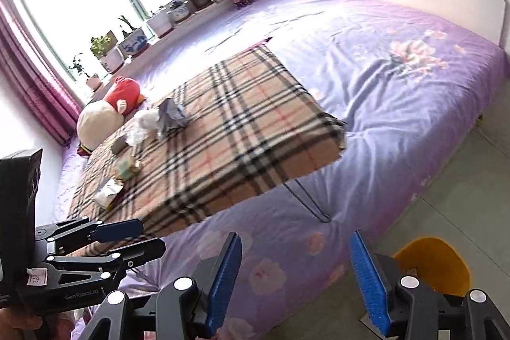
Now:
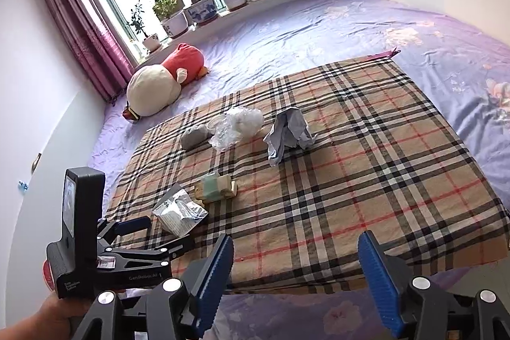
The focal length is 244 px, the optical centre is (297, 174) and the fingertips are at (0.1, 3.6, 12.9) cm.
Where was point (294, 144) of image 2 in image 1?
[176, 125]
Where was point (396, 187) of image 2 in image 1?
[235, 129]
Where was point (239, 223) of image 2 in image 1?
[140, 186]
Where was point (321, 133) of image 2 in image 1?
[196, 113]
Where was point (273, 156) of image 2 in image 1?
[160, 136]
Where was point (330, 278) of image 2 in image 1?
[188, 202]
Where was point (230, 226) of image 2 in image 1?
[136, 190]
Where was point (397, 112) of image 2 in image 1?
[252, 80]
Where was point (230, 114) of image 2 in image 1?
[137, 117]
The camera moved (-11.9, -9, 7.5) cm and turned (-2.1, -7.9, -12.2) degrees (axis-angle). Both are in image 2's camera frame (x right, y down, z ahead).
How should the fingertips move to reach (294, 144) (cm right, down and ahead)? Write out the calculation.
Same point in image 1: (176, 125)
Lens distortion: too large to triangulate
Estimated depth ≈ 27.9 cm
Right of the camera = (x − centre x) × depth ÷ focal length = (294 − 297) × 27.9 ÷ 244 = -0.3 cm
Down from the camera = (y − centre y) × depth ÷ focal length = (144 − 174) × 27.9 ÷ 244 = -3.4 cm
From the fingertips = (right, down, depth) − fingertips = (-0.3, -3.4, 27.9) − (0.1, 3.6, 12.9) = (-0.4, -7.0, 15.0) cm
Between the fingers? no
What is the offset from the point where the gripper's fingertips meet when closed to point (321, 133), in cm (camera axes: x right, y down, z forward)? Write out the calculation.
Same point in image 1: (196, 113)
Lens distortion: too large to triangulate
Estimated depth ≈ 30.8 cm
Right of the camera = (x − centre x) × depth ÷ focal length = (321 − 297) × 30.8 ÷ 244 = 3.0 cm
Down from the camera = (y − centre y) × depth ÷ focal length = (133 − 174) × 30.8 ÷ 244 = -5.2 cm
From the fingertips = (right, down, depth) − fingertips = (3.0, -5.2, 30.8) − (0.1, 3.6, 12.9) = (2.9, -8.8, 17.9) cm
Between the fingers? no
